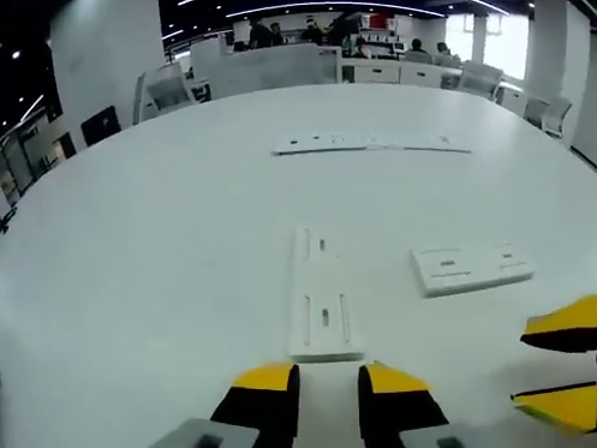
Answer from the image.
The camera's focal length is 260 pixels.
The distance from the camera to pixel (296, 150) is 32.9 centimeters.
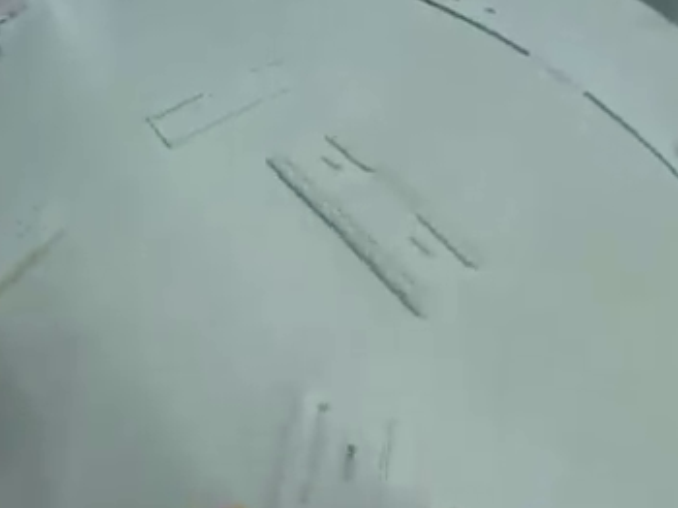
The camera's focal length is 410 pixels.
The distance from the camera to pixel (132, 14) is 31.8 centimeters.
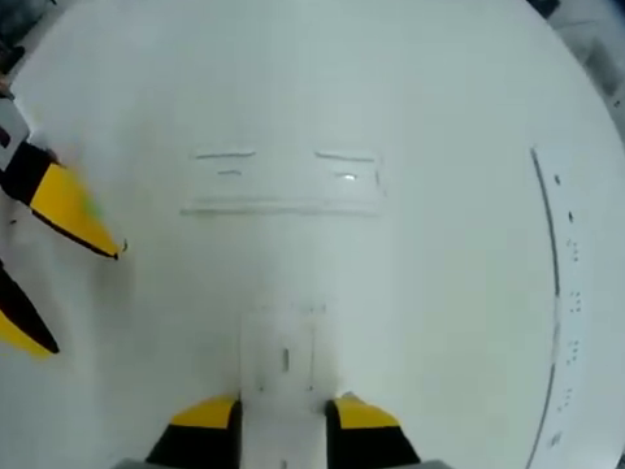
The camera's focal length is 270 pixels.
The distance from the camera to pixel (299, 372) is 11.4 centimeters.
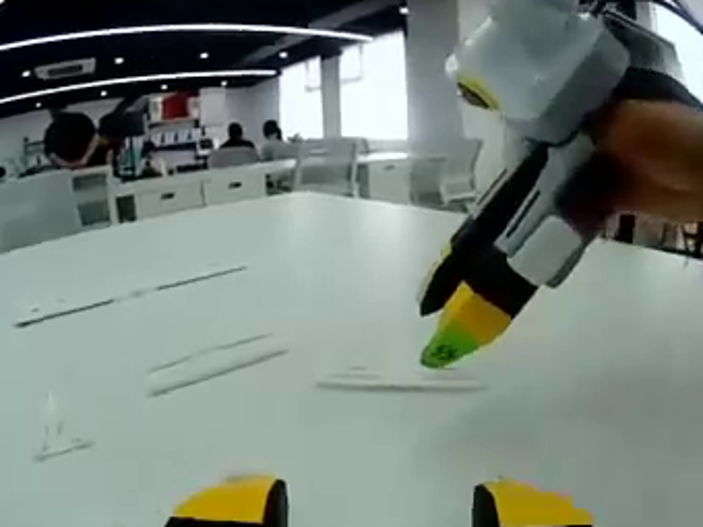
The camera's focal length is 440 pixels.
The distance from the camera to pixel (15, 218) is 88.4 centimeters.
